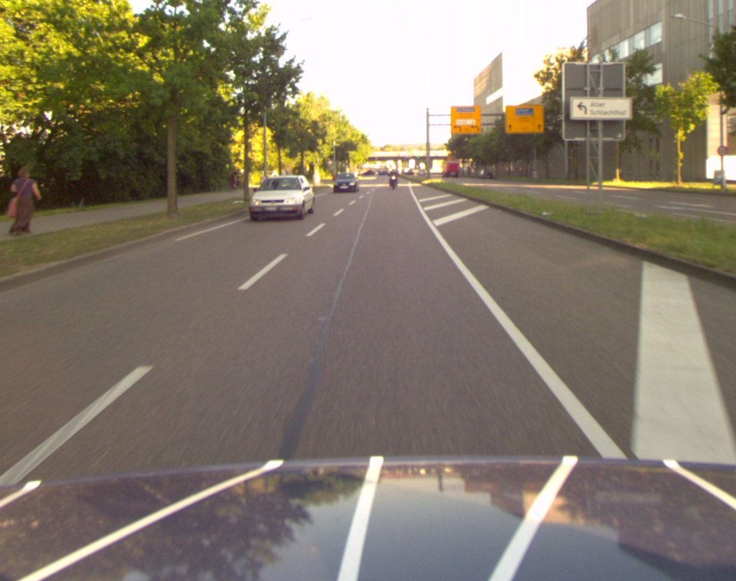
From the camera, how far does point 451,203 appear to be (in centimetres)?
2446

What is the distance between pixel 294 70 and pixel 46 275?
1844 cm

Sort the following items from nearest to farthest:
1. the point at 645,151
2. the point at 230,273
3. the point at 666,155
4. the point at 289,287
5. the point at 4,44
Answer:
the point at 289,287, the point at 230,273, the point at 4,44, the point at 666,155, the point at 645,151

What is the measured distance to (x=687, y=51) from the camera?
149ft

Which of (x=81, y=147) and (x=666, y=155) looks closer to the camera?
(x=81, y=147)

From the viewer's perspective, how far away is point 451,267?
9507 millimetres

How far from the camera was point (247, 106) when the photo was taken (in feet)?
83.4

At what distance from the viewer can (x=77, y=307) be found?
292 inches

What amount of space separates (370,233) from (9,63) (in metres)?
18.9

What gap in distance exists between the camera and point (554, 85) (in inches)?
2044

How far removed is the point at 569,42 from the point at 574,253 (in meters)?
50.8

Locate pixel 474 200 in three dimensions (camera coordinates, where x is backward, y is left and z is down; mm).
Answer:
(-24583, -4657, -3951)

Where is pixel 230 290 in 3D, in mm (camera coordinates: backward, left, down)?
(-8194, 1918, -37)

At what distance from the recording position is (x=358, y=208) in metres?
22.9

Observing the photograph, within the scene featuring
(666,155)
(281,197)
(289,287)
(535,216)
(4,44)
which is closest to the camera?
(289,287)

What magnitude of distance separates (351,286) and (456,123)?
53.3 m

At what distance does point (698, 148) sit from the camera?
45.7 metres

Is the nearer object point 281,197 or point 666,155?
point 281,197

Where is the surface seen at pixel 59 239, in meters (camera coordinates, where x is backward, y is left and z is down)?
(-13.36, 7.11, -1.22)

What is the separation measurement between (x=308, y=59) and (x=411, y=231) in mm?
14084

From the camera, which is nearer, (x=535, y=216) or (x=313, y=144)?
(x=535, y=216)

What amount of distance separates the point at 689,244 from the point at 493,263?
3.48 metres

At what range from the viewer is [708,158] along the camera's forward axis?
44407mm
